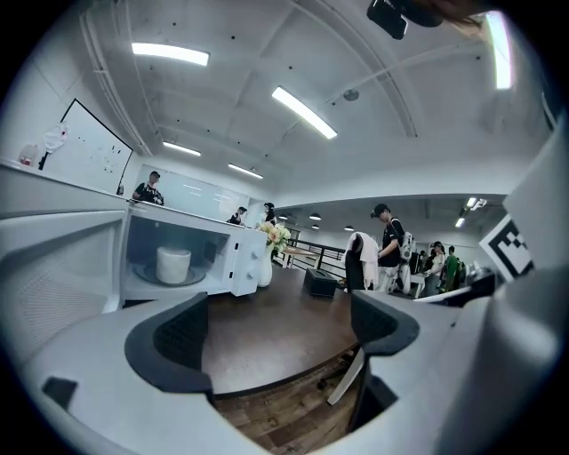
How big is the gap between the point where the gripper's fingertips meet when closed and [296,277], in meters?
0.83

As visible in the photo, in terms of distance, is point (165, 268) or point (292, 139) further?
point (292, 139)

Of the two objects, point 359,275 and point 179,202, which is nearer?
point 359,275

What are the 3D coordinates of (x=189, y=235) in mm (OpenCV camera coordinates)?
(-411, 37, 513)

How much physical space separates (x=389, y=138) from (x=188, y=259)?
3.78 metres

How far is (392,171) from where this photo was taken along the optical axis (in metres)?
2.15

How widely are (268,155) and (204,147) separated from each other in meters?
2.50

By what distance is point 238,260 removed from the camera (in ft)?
1.45

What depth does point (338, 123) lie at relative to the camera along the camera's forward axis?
2.45m

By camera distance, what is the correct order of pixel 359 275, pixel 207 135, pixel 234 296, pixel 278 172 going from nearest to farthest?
pixel 234 296 < pixel 359 275 < pixel 207 135 < pixel 278 172

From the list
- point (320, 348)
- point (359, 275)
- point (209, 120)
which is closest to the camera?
point (320, 348)

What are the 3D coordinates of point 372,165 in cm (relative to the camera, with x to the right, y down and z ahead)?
(196.9, -137.8, 251.5)

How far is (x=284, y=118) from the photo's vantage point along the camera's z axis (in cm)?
279.1

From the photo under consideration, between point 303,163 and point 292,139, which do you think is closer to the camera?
point 292,139

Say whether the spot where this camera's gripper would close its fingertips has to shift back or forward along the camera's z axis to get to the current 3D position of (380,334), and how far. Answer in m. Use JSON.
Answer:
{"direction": "back", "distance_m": 0.051}

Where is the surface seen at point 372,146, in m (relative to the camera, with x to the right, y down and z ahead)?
(2.052, -1.890, 2.498)

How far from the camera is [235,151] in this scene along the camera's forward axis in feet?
14.62

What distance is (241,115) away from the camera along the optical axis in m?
2.85

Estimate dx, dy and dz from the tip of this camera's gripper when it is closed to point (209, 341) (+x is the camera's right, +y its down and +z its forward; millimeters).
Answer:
(-168, 191, 102)

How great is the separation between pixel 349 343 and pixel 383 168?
3.19 m

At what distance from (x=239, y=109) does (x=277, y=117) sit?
1.00m

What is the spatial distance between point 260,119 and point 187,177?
10.782 ft

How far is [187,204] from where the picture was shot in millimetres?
4126

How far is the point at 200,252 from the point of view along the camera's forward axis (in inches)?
21.47

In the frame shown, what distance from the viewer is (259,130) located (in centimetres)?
333.8

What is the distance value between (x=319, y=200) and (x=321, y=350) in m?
3.79

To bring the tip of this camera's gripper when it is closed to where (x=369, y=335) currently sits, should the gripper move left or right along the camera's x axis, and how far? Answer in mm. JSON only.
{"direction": "right", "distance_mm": 50}
